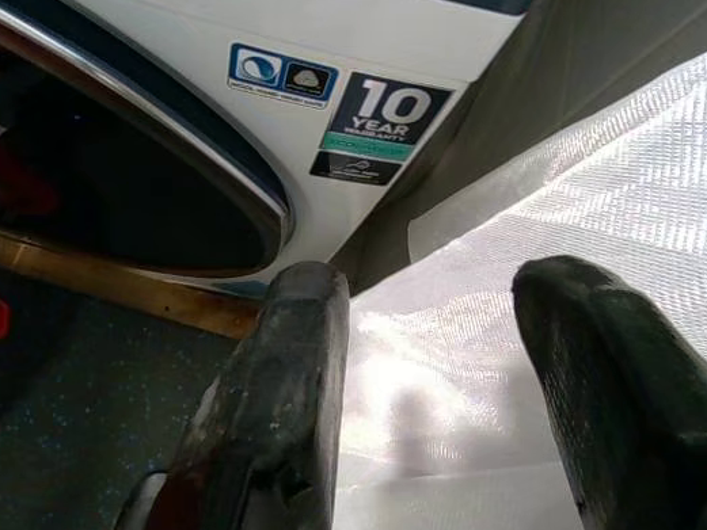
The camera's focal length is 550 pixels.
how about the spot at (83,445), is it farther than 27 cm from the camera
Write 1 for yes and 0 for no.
1
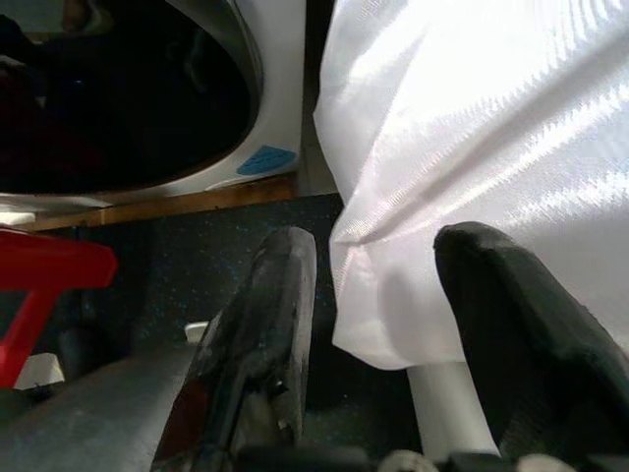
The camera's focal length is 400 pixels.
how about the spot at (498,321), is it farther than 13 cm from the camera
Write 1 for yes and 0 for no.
0
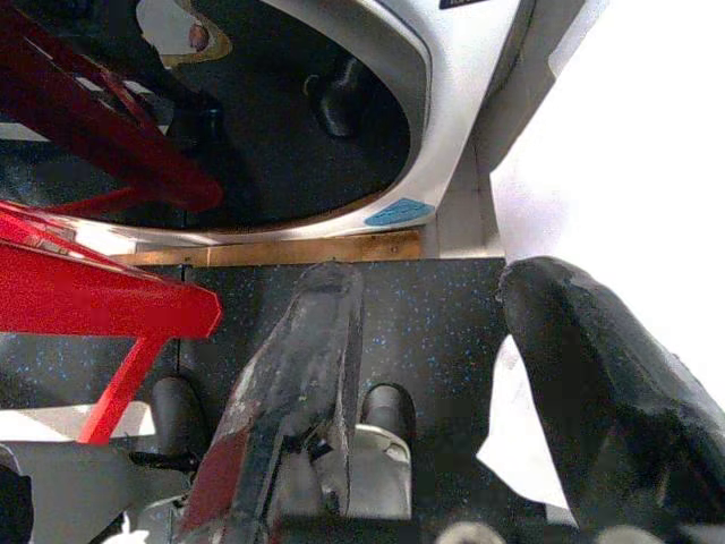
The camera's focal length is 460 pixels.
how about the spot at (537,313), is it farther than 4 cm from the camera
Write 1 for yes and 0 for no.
1
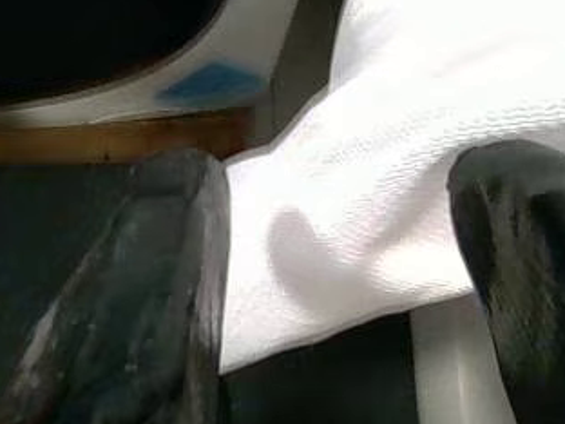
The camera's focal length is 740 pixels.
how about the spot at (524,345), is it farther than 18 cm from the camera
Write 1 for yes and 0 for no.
0
